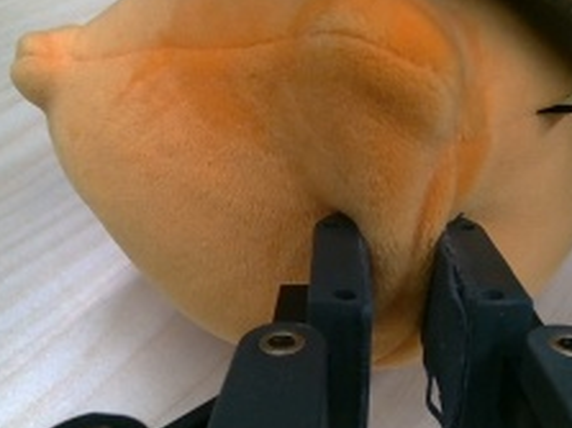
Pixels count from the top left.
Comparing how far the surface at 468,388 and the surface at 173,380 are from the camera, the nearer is the surface at 468,388.
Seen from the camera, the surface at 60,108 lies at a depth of 12.3 cm.
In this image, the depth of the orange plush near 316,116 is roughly 9.2 cm.
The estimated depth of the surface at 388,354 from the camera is 10.9 cm.
